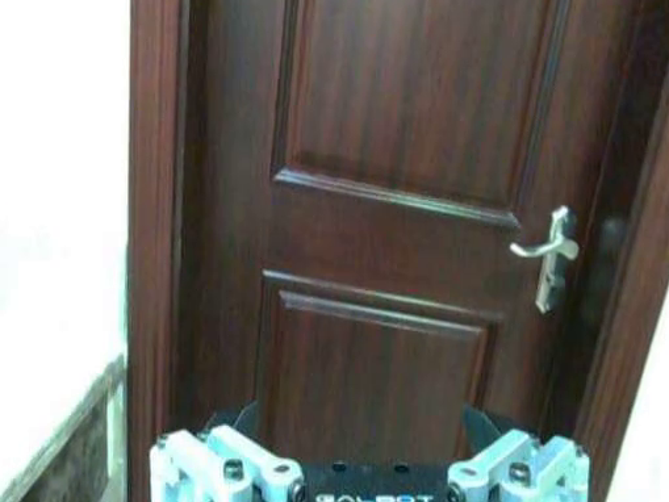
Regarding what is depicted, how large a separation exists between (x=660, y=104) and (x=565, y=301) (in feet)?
0.917

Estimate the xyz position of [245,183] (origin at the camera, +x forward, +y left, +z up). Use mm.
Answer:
(735, 153, 86)

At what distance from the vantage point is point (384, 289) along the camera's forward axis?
2.560ft

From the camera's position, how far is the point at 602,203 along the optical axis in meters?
0.724

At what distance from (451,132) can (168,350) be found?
1.743 feet

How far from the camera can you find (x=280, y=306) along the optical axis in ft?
2.571

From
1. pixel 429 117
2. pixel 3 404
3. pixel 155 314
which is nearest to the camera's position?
pixel 3 404

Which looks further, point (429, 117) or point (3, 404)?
point (429, 117)

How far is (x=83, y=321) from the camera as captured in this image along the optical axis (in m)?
0.705

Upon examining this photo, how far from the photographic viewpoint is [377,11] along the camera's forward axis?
68.2cm

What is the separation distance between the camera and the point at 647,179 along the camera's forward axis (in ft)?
2.089

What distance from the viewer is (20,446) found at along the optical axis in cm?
46.6

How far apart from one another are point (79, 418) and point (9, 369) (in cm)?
11.2

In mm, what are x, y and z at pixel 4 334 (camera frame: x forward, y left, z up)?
(633, 492, -94)

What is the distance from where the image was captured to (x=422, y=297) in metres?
0.784

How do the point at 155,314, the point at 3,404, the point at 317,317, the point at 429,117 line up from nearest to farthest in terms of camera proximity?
1. the point at 3,404
2. the point at 155,314
3. the point at 429,117
4. the point at 317,317

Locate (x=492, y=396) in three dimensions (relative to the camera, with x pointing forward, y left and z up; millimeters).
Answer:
(822, -308, -213)

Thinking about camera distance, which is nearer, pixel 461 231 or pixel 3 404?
pixel 3 404

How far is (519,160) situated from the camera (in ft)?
2.406

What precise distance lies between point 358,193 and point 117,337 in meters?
0.434

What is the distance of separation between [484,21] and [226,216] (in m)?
0.487

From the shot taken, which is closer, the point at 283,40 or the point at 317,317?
the point at 283,40

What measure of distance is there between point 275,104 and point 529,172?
44.1 centimetres
